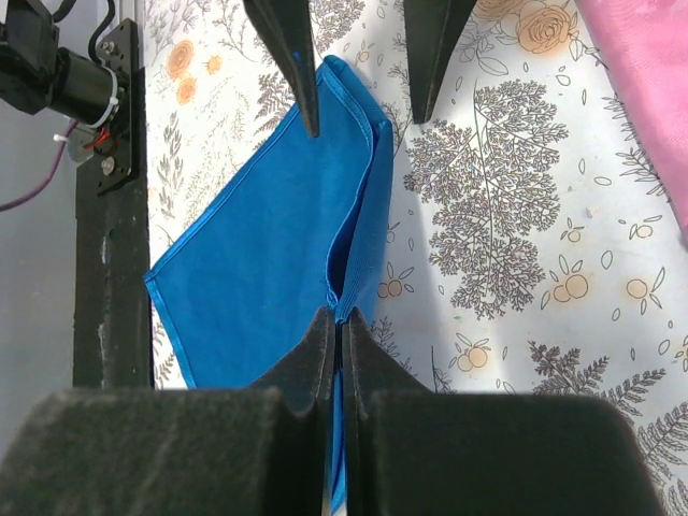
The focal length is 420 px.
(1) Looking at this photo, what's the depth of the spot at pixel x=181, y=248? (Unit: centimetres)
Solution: Depth: 34.3 cm.
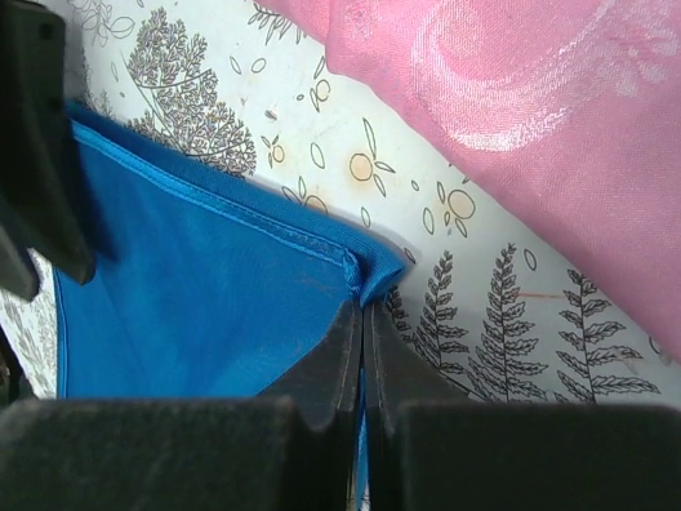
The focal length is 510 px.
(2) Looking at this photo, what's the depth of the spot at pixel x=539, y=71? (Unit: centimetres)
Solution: Depth: 9.9 cm.
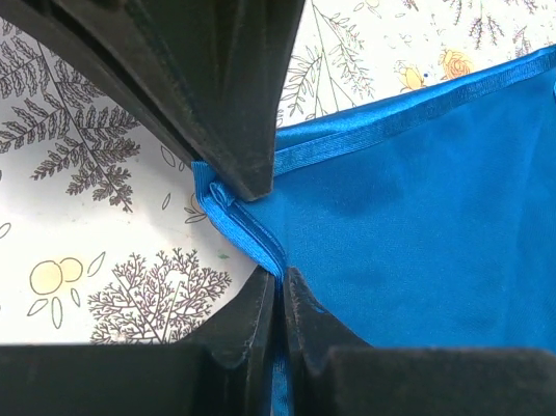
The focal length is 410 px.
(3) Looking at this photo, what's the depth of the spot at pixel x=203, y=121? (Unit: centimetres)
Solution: Depth: 10.4 cm.
